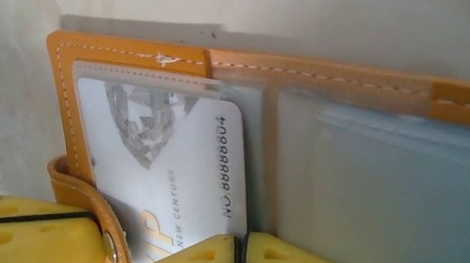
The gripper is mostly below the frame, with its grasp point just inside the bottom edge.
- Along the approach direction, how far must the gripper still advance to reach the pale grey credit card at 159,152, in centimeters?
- 1.4 cm
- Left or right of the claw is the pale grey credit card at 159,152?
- Left
